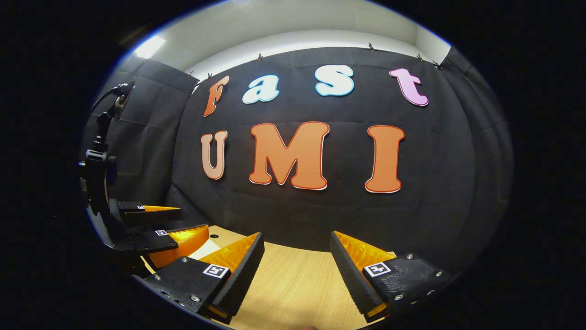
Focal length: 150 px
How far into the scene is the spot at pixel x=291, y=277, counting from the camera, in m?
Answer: around 0.409 metres
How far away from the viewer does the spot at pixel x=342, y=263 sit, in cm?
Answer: around 9.4 centimetres
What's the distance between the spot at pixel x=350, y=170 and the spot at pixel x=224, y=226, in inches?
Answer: around 31.1 inches
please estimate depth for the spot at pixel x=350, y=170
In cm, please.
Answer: around 54.9 centimetres
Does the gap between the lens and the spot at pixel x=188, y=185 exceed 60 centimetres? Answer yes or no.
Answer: yes
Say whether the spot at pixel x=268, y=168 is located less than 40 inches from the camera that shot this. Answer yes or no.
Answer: yes
